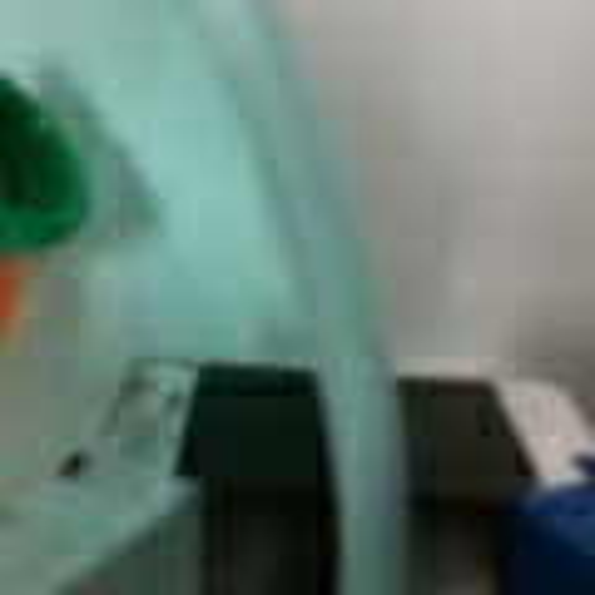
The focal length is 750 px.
point x=562, y=215 distance from lens ... 0.206m
estimated depth of point x=542, y=210 ... 0.206m
point x=428, y=215 distance from lens ... 0.209m
point x=418, y=52 z distance from camera ... 0.201m
point x=547, y=285 camera distance ... 0.211m
point x=518, y=374 camera distance ... 0.217m
